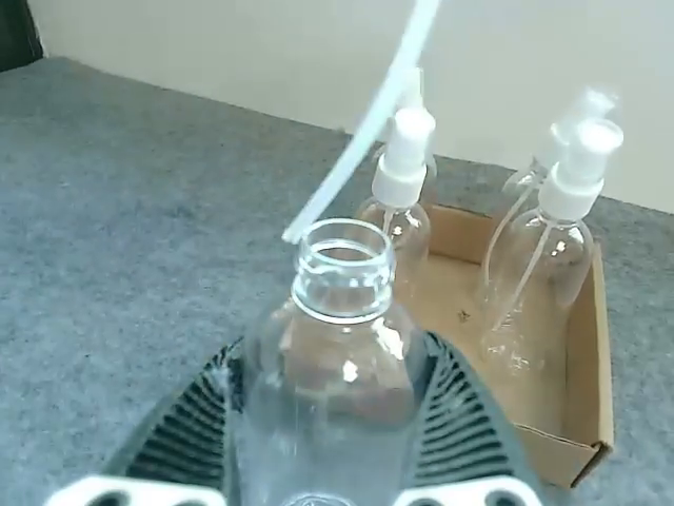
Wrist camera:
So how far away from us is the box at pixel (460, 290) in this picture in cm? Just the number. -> 32.7
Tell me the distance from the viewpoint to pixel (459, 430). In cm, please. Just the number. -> 9.0
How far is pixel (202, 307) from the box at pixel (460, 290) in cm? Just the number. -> 17.3
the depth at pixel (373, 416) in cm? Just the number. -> 10.6
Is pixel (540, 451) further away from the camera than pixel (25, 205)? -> No.
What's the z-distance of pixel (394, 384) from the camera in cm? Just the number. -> 10.6
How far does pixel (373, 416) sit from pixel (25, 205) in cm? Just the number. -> 39.6
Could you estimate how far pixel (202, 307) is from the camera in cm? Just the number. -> 30.6
